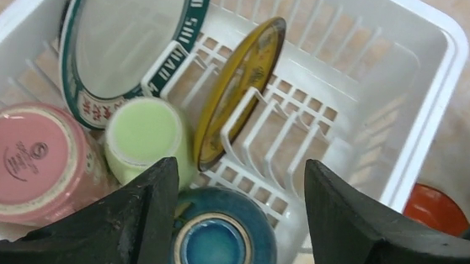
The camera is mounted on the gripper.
(1) Would shifting the gripper slightly rightward, as seen by the camera, bring it nearer to the mug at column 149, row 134?
[A] yes
[B] no
Solution: [B] no
(2) Does the pink cup fall inside the left half of the frame?
[A] no
[B] yes
Solution: [B] yes
